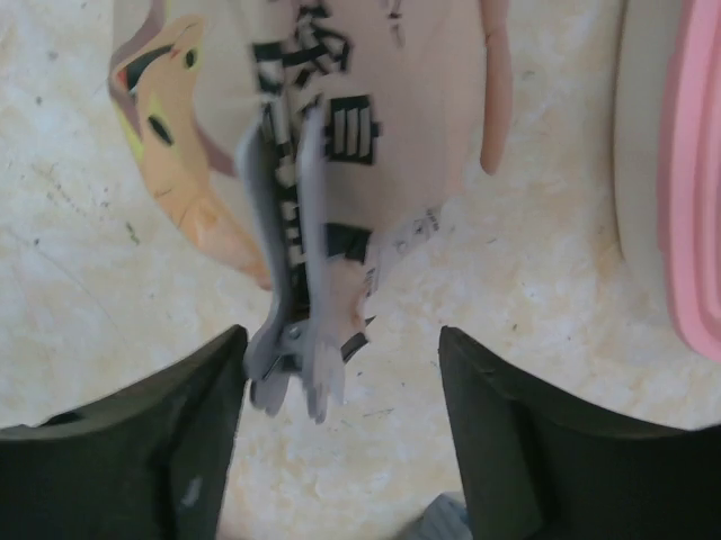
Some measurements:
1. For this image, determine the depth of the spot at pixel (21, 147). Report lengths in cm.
About 23.6 centimeters
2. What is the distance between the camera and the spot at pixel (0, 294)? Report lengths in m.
About 0.260 meters
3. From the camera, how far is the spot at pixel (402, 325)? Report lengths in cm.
About 31.2 centimeters
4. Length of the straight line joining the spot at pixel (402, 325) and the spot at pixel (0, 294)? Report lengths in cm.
About 25.1 centimeters
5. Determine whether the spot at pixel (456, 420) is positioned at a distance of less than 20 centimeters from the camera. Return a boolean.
True
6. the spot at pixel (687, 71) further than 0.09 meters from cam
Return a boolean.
True
